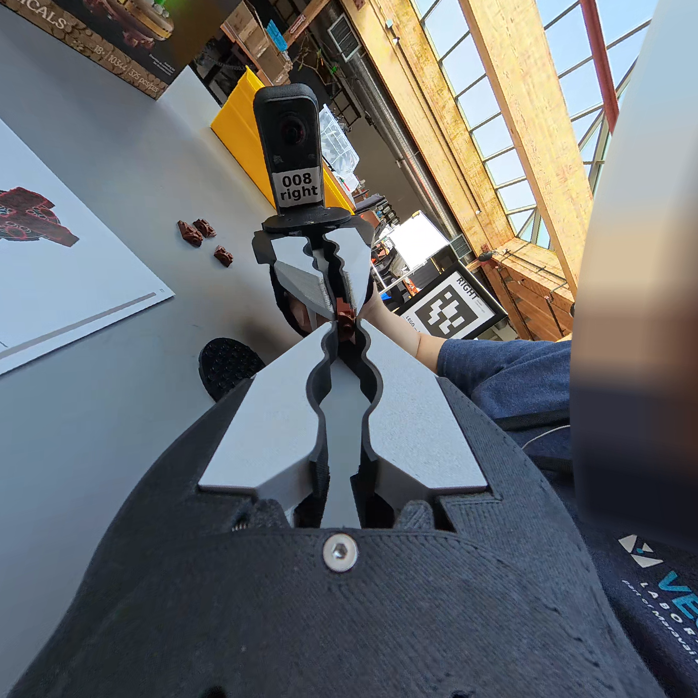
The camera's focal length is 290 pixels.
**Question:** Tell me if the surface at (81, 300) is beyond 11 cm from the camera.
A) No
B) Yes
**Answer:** B) Yes

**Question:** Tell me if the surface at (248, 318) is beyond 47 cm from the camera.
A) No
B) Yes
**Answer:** A) No

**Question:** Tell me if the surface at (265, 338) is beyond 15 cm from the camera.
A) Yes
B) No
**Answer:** A) Yes

